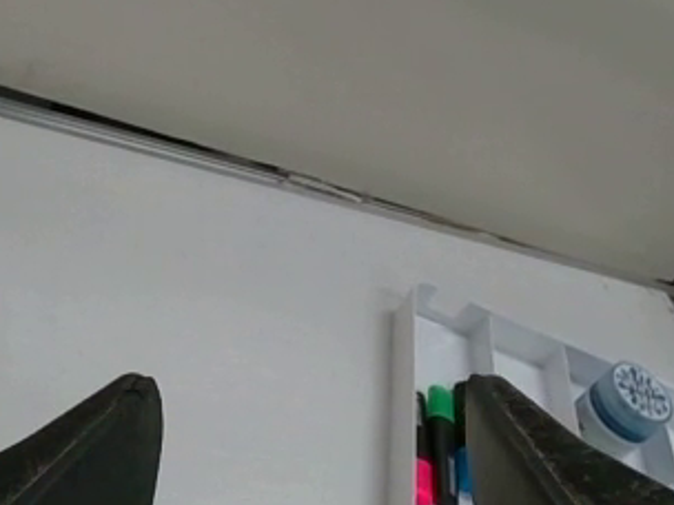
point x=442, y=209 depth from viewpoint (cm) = 93.2
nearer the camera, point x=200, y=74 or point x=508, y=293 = point x=200, y=74
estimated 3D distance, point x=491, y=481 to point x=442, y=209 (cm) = 82.0
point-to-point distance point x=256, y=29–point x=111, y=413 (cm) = 65.4
